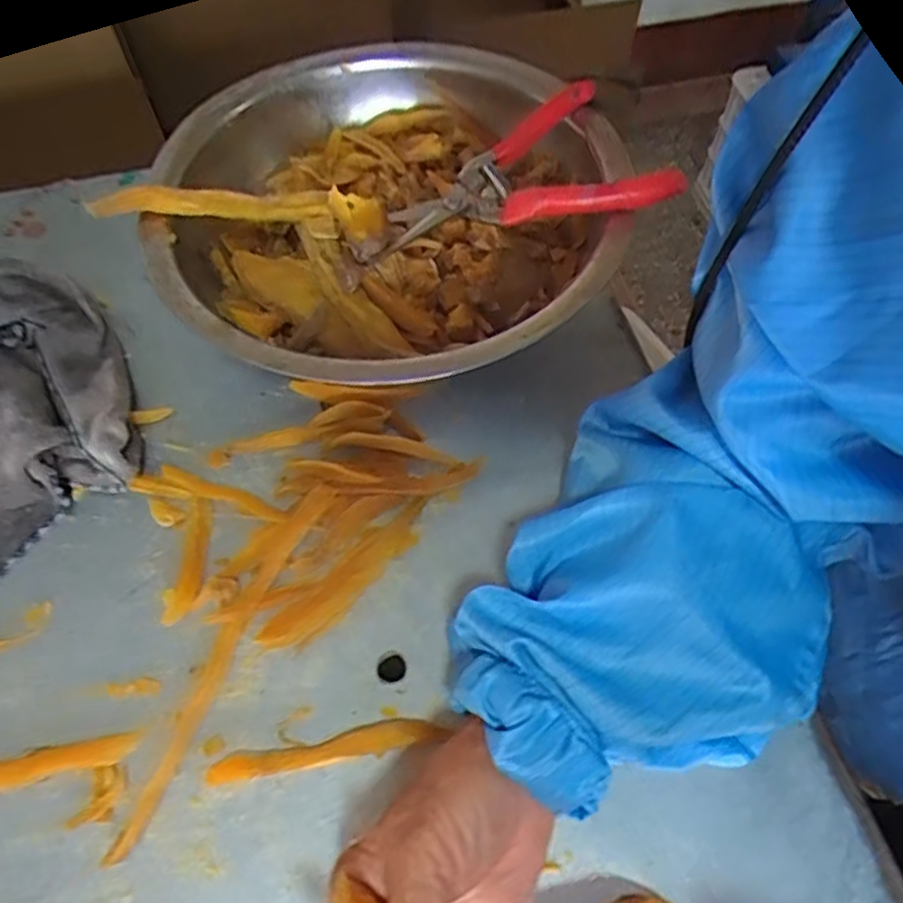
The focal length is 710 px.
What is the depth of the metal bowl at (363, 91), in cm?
46.0
